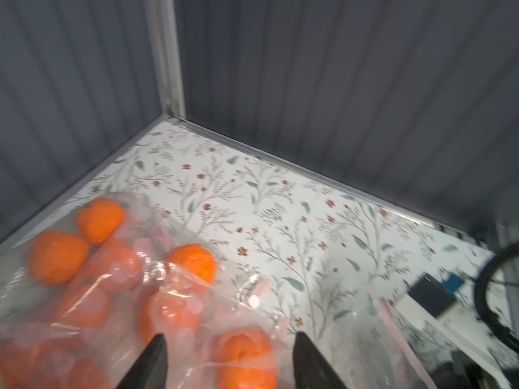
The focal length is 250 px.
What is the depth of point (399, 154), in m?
0.464
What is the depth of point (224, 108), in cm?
59.4
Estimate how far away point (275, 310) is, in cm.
34.7
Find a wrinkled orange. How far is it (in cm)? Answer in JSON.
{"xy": [246, 375], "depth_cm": 24.5}
